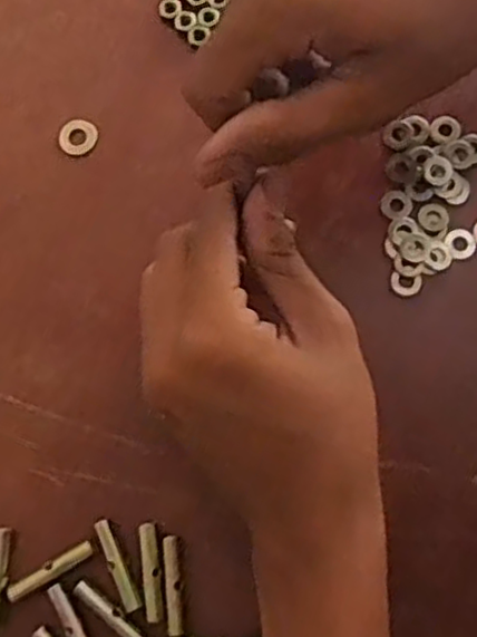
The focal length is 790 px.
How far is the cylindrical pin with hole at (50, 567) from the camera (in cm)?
30.7
